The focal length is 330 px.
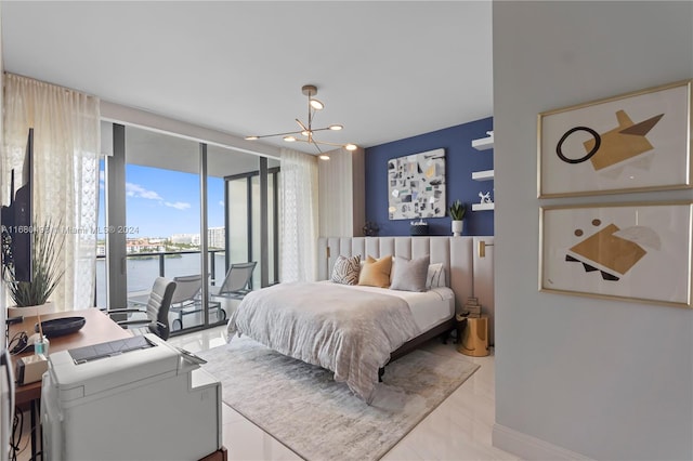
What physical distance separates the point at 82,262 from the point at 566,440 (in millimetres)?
3843

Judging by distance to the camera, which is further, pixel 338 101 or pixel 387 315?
pixel 338 101

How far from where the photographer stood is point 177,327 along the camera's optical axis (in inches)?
162

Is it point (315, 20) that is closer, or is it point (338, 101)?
point (315, 20)

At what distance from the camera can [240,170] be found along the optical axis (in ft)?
15.7

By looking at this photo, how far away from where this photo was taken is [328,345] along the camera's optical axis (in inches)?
98.5

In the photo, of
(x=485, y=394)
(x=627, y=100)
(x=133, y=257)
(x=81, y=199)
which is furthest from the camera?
(x=133, y=257)

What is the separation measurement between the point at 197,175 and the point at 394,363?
330cm

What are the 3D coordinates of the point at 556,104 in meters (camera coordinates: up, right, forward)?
(0.65, 1.07, 1.67)

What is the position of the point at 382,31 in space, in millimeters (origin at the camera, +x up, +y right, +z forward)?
(1346, 246, 2205)

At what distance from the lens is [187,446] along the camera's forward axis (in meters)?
1.06

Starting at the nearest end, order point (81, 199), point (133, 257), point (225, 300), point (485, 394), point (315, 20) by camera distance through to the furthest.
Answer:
point (315, 20) < point (485, 394) < point (81, 199) < point (133, 257) < point (225, 300)

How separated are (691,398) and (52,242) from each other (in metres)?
4.12

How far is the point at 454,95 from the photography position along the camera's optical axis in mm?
3236

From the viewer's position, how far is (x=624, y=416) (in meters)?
1.50

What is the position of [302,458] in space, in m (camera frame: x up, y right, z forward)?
(-1.28, -0.25, 1.83)

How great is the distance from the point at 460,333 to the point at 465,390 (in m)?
0.98

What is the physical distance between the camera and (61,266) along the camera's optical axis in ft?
9.23

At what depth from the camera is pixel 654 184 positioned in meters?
1.42

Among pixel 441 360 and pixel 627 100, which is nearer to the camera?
pixel 627 100

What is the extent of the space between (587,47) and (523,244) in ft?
3.28

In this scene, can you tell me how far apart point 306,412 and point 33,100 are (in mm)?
3358

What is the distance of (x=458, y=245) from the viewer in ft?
12.4
